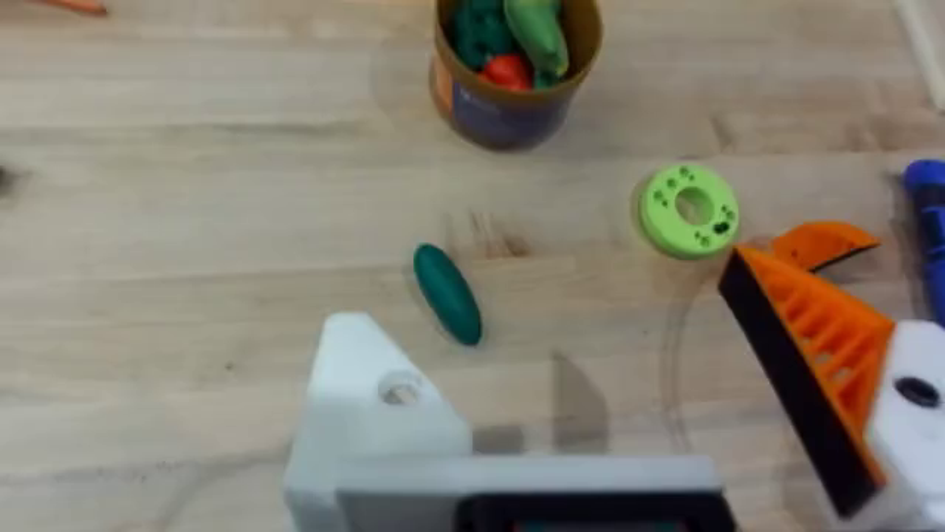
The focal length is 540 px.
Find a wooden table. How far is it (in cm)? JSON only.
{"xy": [176, 222], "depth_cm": 46.4}
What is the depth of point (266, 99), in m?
0.53
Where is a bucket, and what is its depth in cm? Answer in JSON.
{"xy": [514, 67], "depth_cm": 44.3}
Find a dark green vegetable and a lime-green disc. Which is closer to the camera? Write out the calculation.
Dark green vegetable: at (448, 296), depth ≈ 42.3 cm
Lime-green disc: at (690, 210), depth ≈ 52.7 cm
Compare the depths: 42.3 < 52.7
Closer: dark green vegetable
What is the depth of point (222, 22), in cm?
55.9
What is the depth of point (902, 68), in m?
0.65
